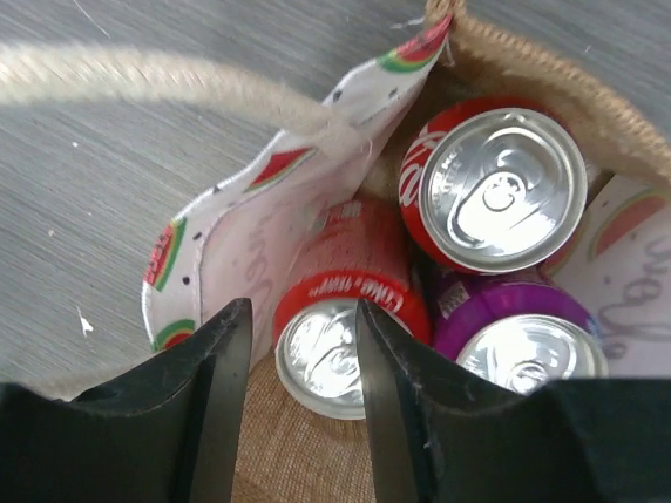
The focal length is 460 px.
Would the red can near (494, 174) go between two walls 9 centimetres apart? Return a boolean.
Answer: True
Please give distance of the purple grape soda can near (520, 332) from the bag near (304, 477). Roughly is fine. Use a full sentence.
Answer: The real-world distance between the purple grape soda can near (520, 332) and the bag near (304, 477) is approximately 12 centimetres.
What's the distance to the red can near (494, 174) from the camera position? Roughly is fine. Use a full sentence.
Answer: The red can near (494, 174) has a depth from the camera of 15 centimetres.
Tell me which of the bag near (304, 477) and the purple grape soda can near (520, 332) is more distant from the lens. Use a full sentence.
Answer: Looking at the bag near (304, 477) and the purple grape soda can near (520, 332), the one further back is the bag.
